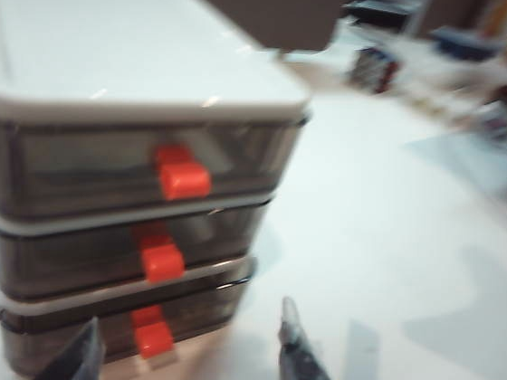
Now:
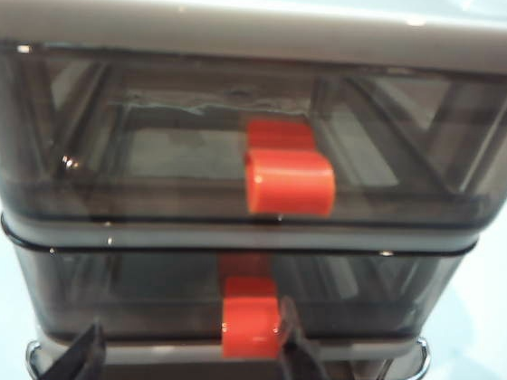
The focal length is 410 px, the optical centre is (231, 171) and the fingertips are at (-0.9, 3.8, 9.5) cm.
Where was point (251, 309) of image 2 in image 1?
[163, 254]
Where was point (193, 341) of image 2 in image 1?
[116, 281]
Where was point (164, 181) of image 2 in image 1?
[103, 183]
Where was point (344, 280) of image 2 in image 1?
[202, 229]
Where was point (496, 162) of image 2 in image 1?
[279, 153]
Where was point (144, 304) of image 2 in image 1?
[84, 265]
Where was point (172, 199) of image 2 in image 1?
[107, 193]
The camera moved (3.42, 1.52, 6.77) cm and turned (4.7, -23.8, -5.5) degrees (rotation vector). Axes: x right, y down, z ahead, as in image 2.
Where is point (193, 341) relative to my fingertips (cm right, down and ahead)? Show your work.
In image 1: (116, 281)
Lens distortion: small
With the camera's turn undone = (116, 281) rotated by (-4.7, 23.8, 5.5) degrees = (277, 311)
Parallax in x = 277 - 193 = 84 px
Pixels from centre = 277 - 231 = 46 px
Depth = (focal length * move right - pixels from centre * move ahead) / parallax = (410 * 3.42 - 46 * 6.77) / 84 = (1402.2 - 311.42) / 84 = 1090.78 / 84 = 13.0 cm
Right of the camera = (x - centre x) * depth / focal length = (193 - 231) * 13.0 / 410 = -1.2 cm
Down from the camera = (y - centre y) * depth / focal length = (341 - 171) * 13.0 / 410 = 5.4 cm
From the fingertips = (right, down, depth) - fingertips = (-1.2, 5.4, 13.0) - (-0.9, 3.8, 9.5) = (-0.3, 1.6, 3.5) cm
Between the fingers? no
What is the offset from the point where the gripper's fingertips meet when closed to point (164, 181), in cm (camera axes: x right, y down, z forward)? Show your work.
In image 1: (103, 183)
Lens distortion: small
With the camera's turn undone = (103, 183) rotated by (-4.7, 23.8, 5.5) degrees = (275, 212)
Parallax in x = 275 - 164 = 111 px
Pixels from centre = 275 - 231 = 44 px
Depth = (focal length * move right - pixels from centre * move ahead) / parallax = (410 * 3.42 - 44 * 6.77) / 111 = (1402.2 - 297.88) / 111 = 1104.32 / 111 = 9.9 cm
Right of the camera = (x - centre x) * depth / focal length = (164 - 231) * 9.9 / 410 = -1.6 cm
Down from the camera = (y - centre y) * depth / focal length = (181 - 171) * 9.9 / 410 = 0.2 cm
From the fingertips = (right, down, depth) - fingertips = (-1.6, 0.2, 9.9) - (-0.9, 3.8, 9.5) = (-0.7, -3.6, 0.4) cm
Between the fingers? no
